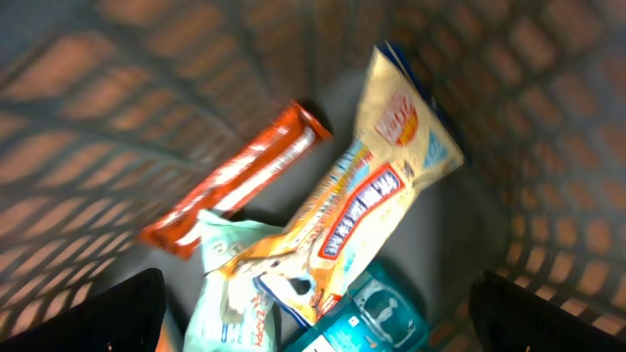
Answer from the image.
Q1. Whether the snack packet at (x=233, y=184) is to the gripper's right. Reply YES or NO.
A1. NO

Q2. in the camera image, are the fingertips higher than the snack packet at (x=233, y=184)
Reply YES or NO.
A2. NO

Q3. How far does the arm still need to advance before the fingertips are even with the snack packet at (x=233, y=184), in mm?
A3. 165

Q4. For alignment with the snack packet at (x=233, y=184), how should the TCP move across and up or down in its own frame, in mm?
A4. 68 left; 51 down

